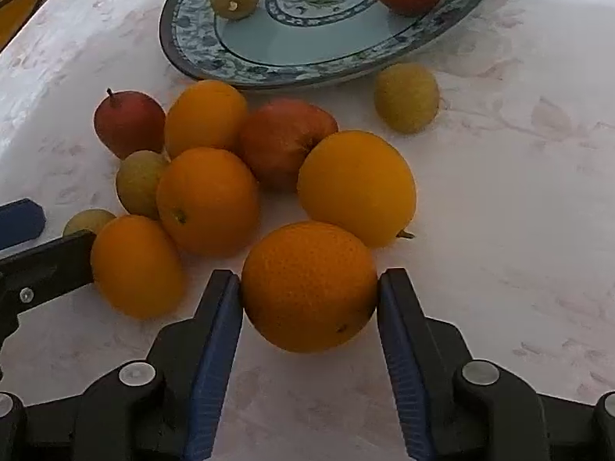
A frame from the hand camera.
Turn the picture a quarter turn clockwise: would the greenish-yellow fruit @ (409, 98) be above or below the large orange @ (309, 281)?
Below

Which of the greenish-yellow fruit @ (409, 98) or the large orange @ (309, 281) survives longer if the picture is cropped downward from its top?
The large orange

To widen the gap between the large orange @ (309, 281) and the greenish-yellow fruit @ (409, 98), which way in the picture should the large orange @ (309, 281) be slid, right or left?
Left

With depth measured from the camera, does `depth(the greenish-yellow fruit @ (409, 98)) < depth(the large orange @ (309, 281))` hold?
No

